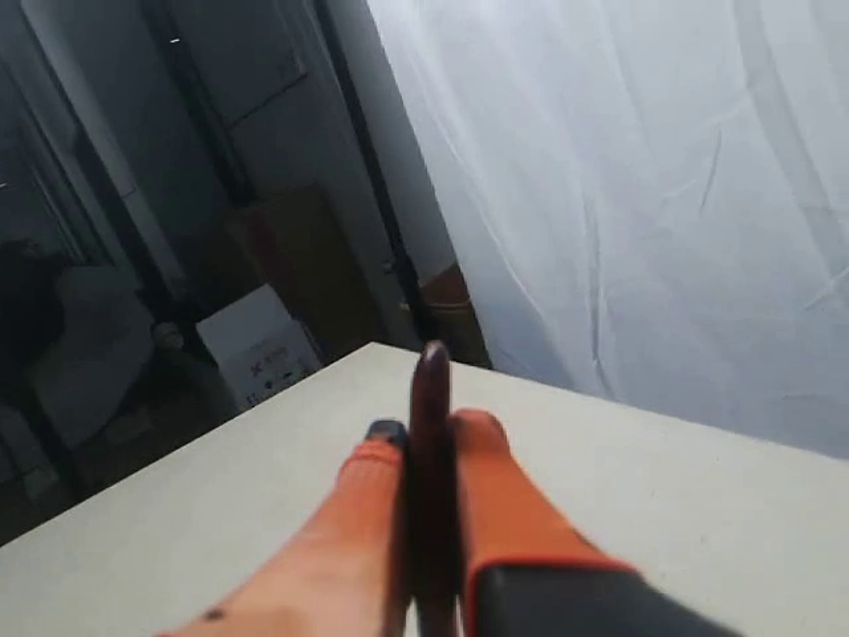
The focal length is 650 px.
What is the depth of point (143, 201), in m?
2.446
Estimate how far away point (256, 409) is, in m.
0.778
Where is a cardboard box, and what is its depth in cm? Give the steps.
Location: (260, 348)
Edge pixels: (219, 367), (298, 324)
Size in the image = sqrt((298 - 219)^2 + (367 - 324)^2) = 90 px
Actual size: about 20.8 cm
Depth = focal length * actual size / size in the image = 650 * 20.8 / 90 = 150.2 cm
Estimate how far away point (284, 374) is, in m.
1.531
